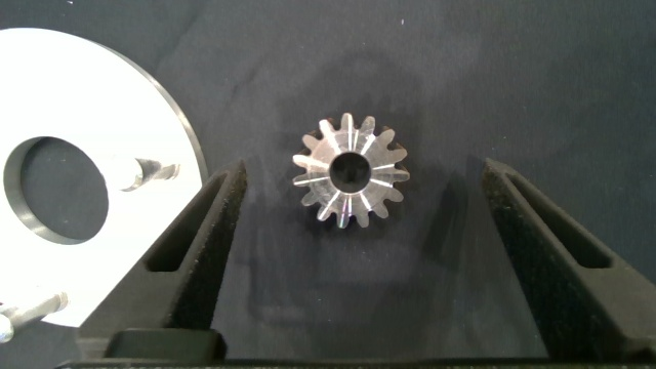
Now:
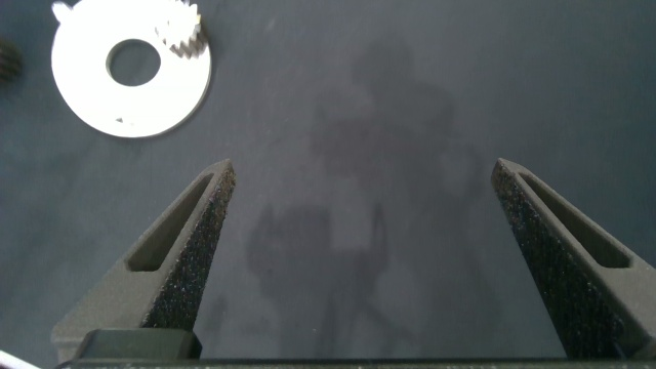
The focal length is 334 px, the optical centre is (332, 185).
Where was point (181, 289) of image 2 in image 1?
on the gripper
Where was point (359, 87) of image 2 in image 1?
[494, 321]
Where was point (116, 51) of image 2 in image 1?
[31, 153]
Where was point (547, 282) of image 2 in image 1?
on the gripper
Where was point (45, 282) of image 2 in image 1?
out of view
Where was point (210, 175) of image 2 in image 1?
on the gripper
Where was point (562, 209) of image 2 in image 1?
on the gripper
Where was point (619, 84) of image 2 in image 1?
out of view
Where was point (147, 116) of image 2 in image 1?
[80, 294]
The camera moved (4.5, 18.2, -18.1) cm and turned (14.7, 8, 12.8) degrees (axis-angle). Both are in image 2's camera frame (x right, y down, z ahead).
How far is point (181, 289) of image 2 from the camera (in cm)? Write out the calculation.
Same point in image 1: it moves with the camera, so can't triangulate
Depth by eye ≈ 8.2 cm
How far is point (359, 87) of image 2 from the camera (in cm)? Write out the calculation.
Same point in image 1: (494, 321)
Lens distortion: small
Corrected for the turn = (494, 321) rotated by (-14.7, -8, -12.8) degrees = (494, 381)
Shift in y = 381 − 87 = 294 px
Pixels from centre = 381 − 185 = 196 px
Depth = (focal length × move down − pixels from centre × move ahead) ÷ shift = (334 × 18.2 − 196 × (-18.1)) ÷ 294 = (6078.8 − (-3547.6)) ÷ 294 = 9626.4 ÷ 294 = 32.7 cm
